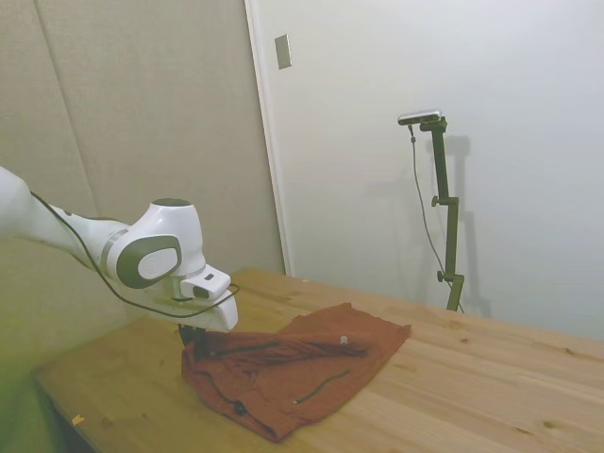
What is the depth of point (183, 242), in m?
0.65
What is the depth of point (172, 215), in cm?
63.4
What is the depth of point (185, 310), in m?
0.73
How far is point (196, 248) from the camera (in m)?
0.68
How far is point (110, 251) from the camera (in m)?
0.59
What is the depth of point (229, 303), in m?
0.70
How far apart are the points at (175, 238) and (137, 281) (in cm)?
9.2
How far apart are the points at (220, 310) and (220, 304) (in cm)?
1.4
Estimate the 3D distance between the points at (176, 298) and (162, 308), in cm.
6.4
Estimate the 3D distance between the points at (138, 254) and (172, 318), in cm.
22.0
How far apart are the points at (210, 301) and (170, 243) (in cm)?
13.8
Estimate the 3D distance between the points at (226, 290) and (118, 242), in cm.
21.5
